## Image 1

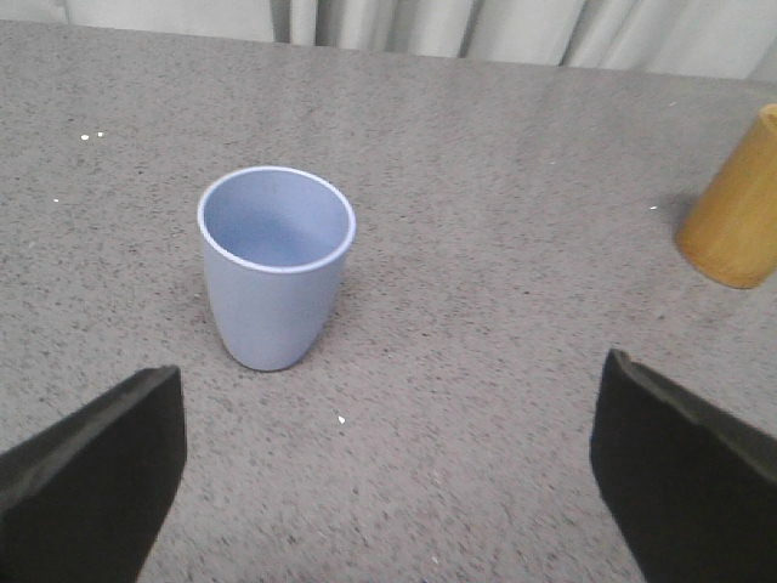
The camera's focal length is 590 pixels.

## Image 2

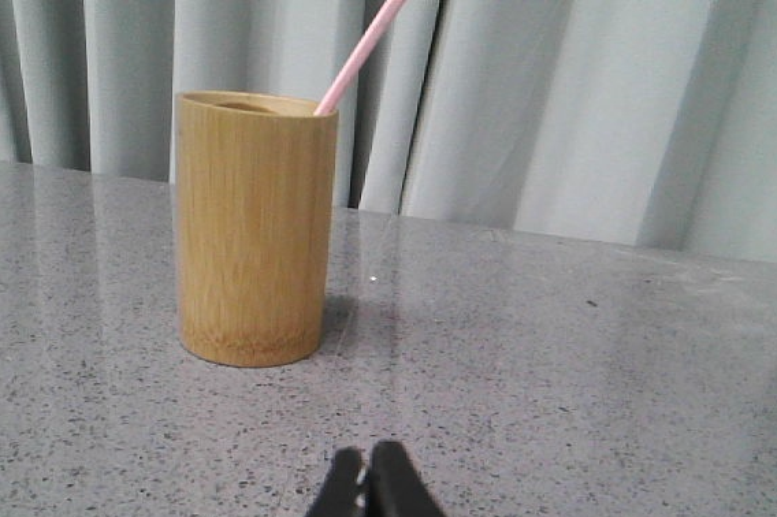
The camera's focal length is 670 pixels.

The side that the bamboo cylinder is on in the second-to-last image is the right.
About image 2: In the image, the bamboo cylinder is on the left.
